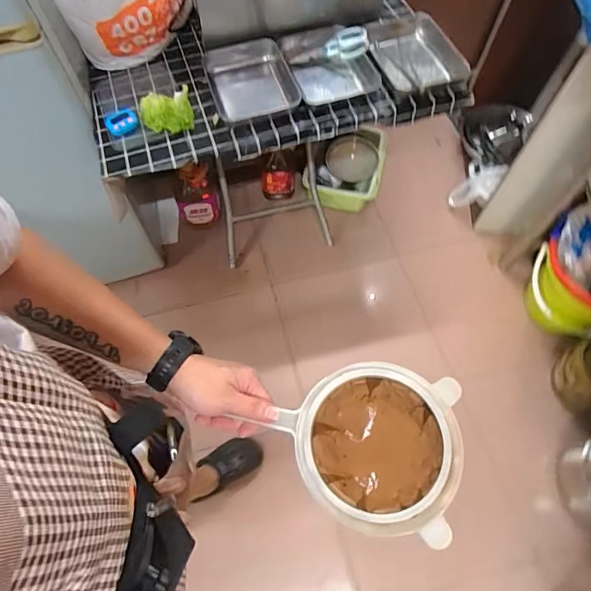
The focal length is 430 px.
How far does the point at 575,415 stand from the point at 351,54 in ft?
3.916

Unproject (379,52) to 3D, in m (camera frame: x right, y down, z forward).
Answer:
(0.216, -0.633, 1.089)

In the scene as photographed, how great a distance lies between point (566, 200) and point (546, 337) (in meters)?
0.464

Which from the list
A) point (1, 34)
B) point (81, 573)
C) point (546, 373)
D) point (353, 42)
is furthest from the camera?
point (546, 373)

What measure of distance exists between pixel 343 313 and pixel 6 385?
137.1 cm

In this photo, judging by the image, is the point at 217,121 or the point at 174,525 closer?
the point at 174,525

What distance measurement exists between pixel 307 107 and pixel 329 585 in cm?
124.5

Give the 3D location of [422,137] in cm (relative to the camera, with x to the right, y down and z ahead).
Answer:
(53.1, -67.5, 181.7)

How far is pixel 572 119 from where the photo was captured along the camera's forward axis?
51.19 inches

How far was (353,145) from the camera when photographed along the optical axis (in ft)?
5.507

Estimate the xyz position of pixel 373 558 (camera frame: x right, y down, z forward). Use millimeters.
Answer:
(209, 713, 1246)

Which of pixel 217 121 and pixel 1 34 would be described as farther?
pixel 217 121

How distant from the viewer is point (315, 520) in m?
1.297

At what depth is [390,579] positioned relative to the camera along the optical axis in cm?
121.7

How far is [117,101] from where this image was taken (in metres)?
1.031

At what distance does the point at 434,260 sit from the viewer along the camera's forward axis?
68.57 inches

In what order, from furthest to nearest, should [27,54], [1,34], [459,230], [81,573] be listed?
1. [459,230]
2. [27,54]
3. [1,34]
4. [81,573]

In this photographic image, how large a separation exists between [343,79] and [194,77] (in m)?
0.383

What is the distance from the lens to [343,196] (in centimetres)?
164.1

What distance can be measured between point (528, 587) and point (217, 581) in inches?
32.85

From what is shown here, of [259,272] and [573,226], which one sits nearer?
[573,226]

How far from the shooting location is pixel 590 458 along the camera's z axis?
4.163 feet

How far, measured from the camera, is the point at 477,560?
1263 mm
